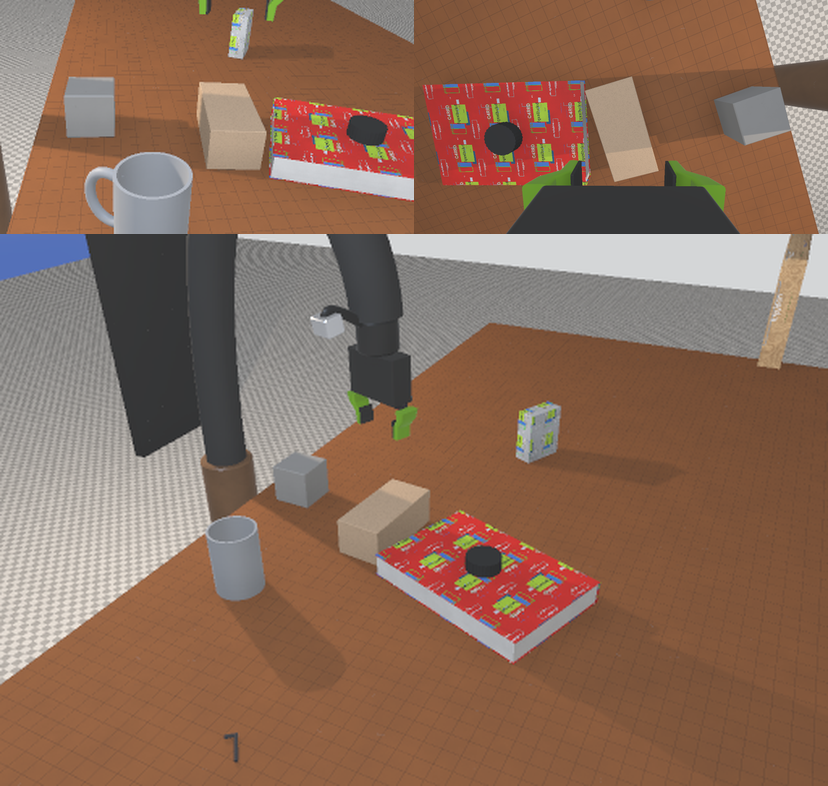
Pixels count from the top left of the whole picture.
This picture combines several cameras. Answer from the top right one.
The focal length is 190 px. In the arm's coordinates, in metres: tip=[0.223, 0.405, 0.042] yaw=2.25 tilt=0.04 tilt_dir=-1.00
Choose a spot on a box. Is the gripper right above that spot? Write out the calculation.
Box: at (622, 129)
Where the gripper would land: (626, 135)
Gap right in the picture: about -0.006 m
Gap up in the picture: about 0.009 m
Picture right, in the arm's axes = (cos(yaw), sin(yaw)) = (cos(2.25), sin(2.25)) = (-0.628, 0.778)
Picture up, in the arm's axes = (-sin(yaw), cos(yaw)) = (-0.778, -0.628)
Move = gap right * picture right + gap up * picture up = -0.006 * (-0.628, 0.778) + 0.009 * (-0.778, -0.628) = (-0.003, -0.010) m
New position = tip + move = (0.223, 0.405) + (-0.003, -0.010) = (0.220, 0.395) m
Distance to move = sqrt((-0.003)^2 + (-0.010)^2) = 0.010 m
Lined up (within 0.02 m)? 0.010 < 0.02, so yes
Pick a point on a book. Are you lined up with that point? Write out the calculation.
Book: at (520, 105)
Where the gripper would land: (626, 135)
Gap right in the picture: about -0.163 m
Gap up in the picture: about 0.039 m
Picture right, in the arm's axes = (cos(yaw), sin(yaw)) = (cos(2.25), sin(2.25)) = (-0.628, 0.778)
Picture up, in the arm's axes = (-sin(yaw), cos(yaw)) = (-0.778, -0.628)
Move = gap right * picture right + gap up * picture up = -0.163 * (-0.628, 0.778) + 0.039 * (-0.778, -0.628) = (0.072, -0.151) m
New position = tip + move = (0.223, 0.405) + (0.072, -0.151) = (0.295, 0.254) m
Distance to move = sqrt(0.072^2 + (-0.151)^2) = 0.167 m
Lined up (within 0.02 m)? 0.167 >= 0.02, so no
